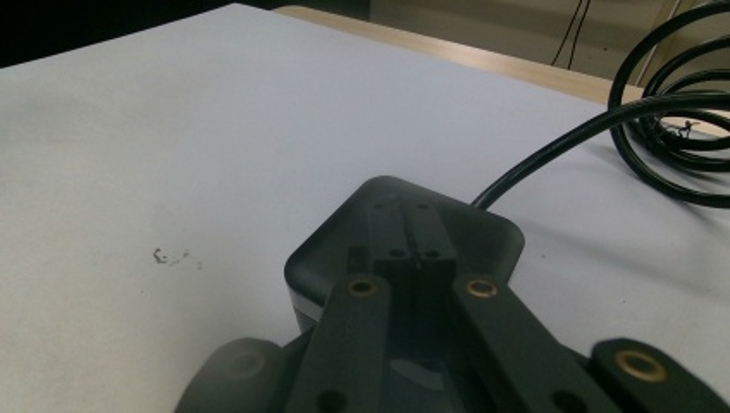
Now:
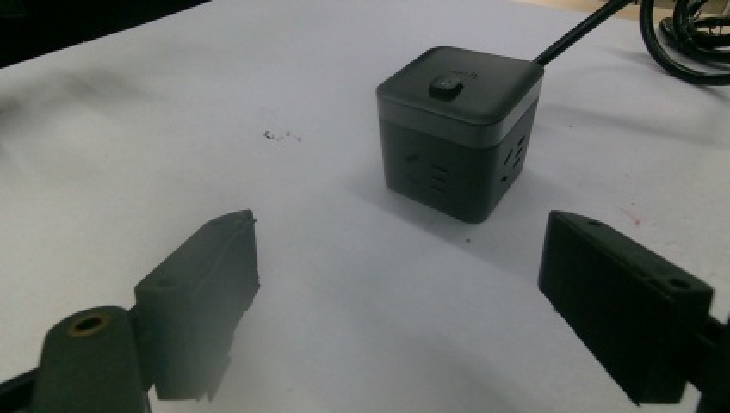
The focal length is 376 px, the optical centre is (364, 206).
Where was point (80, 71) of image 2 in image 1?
out of view
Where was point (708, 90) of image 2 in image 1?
[687, 207]
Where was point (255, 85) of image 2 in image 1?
[156, 167]
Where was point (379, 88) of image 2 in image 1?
[289, 263]
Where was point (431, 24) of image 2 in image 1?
[377, 91]
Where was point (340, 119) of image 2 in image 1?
[257, 232]
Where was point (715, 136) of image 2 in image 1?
[709, 280]
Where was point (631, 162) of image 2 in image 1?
[620, 321]
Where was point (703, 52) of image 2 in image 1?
[676, 157]
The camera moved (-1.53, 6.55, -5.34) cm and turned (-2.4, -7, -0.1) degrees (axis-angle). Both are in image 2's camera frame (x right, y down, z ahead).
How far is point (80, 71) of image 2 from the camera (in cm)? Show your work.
Match in image 1: out of view, so can't triangulate
Estimated depth: about 38.4 cm
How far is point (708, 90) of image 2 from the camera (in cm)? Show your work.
Match in image 1: (687, 207)
Lens distortion: small
With the camera's turn undone = (687, 207) rotated by (2.4, 7, 0.1) degrees = (777, 191)
Shift in y = 191 - 90 = 101 px
Pixels from centre = 191 - 206 = -15 px
Depth = (focal length * move down - pixels from centre * move ahead) / shift = (376 * 6.55 - (-15) * (-5.34)) / 101 = (2462.8 - 80.1) / 101 = 2382.7 / 101 = 23.6 cm
